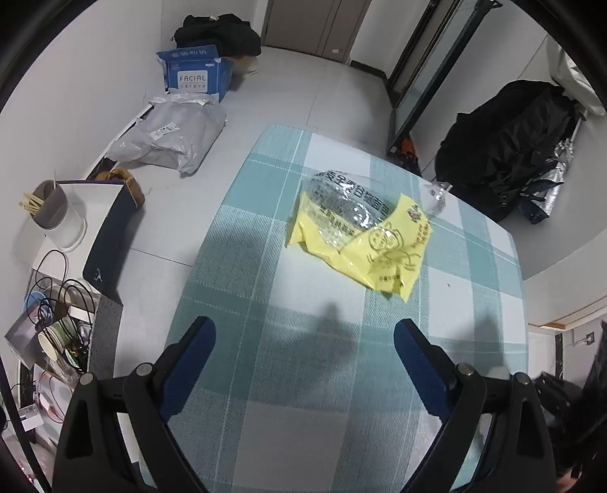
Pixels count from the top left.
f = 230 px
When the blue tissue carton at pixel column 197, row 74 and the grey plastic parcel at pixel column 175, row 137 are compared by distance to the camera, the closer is the grey plastic parcel.
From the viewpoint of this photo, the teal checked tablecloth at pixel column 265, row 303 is 15.7 cm away.
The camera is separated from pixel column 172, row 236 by 57.5 cm.
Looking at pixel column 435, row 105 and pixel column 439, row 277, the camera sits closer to pixel column 439, row 277.
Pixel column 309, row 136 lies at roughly 24.1 cm from the camera.
